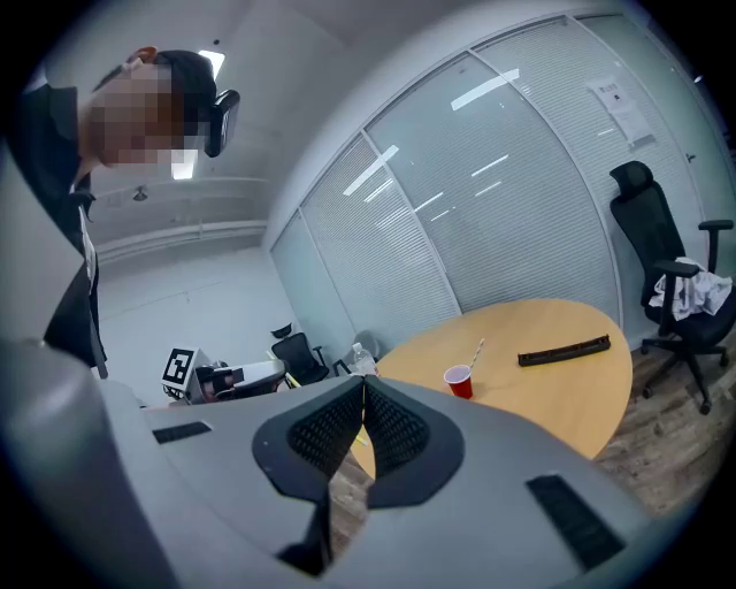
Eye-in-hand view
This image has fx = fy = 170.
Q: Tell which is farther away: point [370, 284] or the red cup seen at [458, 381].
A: point [370, 284]
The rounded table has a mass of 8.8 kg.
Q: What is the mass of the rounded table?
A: 8.8 kg
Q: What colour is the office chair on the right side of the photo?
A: Black
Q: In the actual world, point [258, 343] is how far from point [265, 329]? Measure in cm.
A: 22.8 centimetres
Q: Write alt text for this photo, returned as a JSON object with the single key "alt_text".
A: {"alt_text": "Fisheye view past a dark two-fingered gripper towards a rounded table in an office, with a person wearing a headset at the upper left."}
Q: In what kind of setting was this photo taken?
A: It was taken indoors, in an office-like room with glass partition walls.
